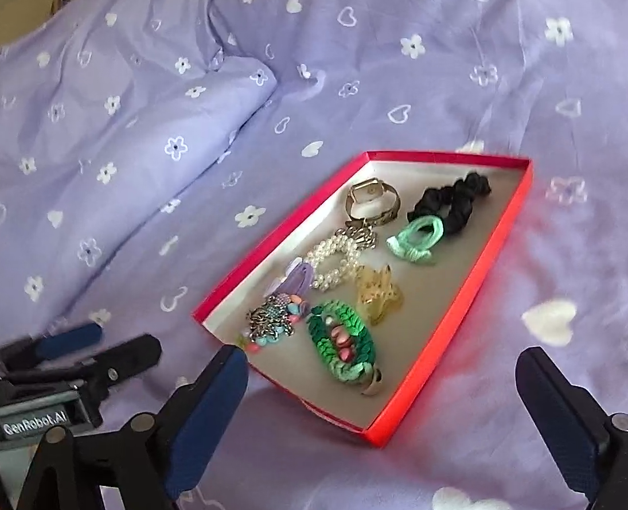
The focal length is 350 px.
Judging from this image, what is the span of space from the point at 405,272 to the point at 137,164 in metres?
0.527

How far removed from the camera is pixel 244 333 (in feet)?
0.968

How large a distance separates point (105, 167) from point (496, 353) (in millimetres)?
667

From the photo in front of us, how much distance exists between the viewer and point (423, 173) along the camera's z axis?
38.3 cm

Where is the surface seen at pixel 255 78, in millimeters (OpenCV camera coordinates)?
(-140, -377, 696)

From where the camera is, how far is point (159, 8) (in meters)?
0.692

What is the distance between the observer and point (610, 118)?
27.8cm

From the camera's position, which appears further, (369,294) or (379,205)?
(379,205)

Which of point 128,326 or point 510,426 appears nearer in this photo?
point 510,426

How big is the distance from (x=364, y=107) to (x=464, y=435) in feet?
1.657

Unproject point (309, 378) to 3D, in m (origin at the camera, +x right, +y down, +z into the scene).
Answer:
(-0.005, 0.087, 0.242)

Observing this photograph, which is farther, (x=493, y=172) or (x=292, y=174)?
(x=292, y=174)

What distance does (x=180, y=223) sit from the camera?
54.4 centimetres

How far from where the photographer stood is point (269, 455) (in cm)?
18.0

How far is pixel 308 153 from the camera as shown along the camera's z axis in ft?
1.748

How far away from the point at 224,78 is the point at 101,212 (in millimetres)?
377

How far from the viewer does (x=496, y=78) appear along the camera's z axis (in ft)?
1.348

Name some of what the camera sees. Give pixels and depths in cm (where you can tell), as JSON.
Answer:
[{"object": "yellow clip", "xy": [379, 298], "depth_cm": 24.7}, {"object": "watch", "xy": [371, 199], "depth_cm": 38.7}, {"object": "green braided bracelet", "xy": [340, 341]}, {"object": "shallow red box", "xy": [463, 291], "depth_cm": 20.8}, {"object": "black scrunchie", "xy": [455, 195], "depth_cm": 29.3}, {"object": "mint hair tie", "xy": [414, 240]}]
